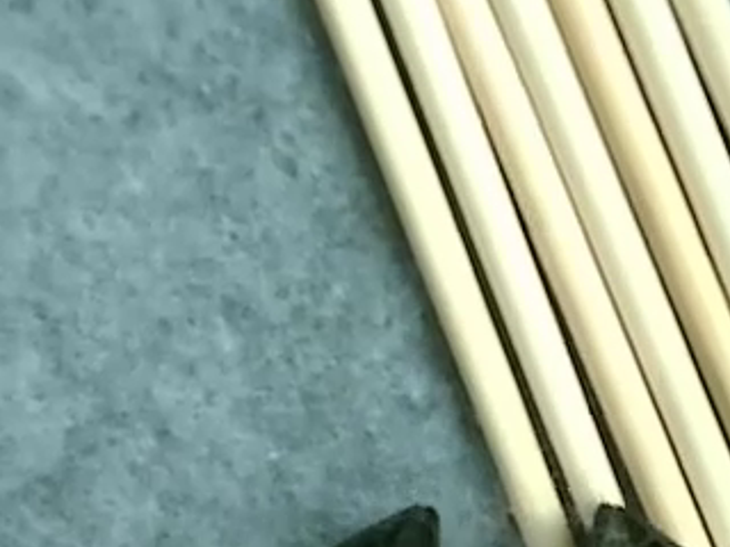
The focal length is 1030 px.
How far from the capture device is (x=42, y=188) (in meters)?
0.126

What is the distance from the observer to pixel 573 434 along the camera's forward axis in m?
0.119

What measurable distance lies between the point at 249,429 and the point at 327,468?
11 mm

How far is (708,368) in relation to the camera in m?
0.118

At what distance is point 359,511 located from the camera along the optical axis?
0.127 metres

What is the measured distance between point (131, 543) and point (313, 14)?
6.7 centimetres

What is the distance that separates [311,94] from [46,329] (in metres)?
0.042

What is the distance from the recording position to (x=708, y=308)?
0.380 feet

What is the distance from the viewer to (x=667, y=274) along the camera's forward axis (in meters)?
0.117

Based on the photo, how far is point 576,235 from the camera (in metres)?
0.117

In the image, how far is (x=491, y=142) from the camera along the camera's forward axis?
0.119 meters

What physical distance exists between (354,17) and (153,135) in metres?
0.027

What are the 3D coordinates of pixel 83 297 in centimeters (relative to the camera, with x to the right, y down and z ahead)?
(-3.3, 0.3, 12.8)

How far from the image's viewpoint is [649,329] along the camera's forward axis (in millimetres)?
117

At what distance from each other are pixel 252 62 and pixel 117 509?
5.6cm

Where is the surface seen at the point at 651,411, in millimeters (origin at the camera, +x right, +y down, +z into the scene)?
(34, 16, 119)

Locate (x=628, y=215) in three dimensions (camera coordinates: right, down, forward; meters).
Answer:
(0.030, -0.007, 0.117)
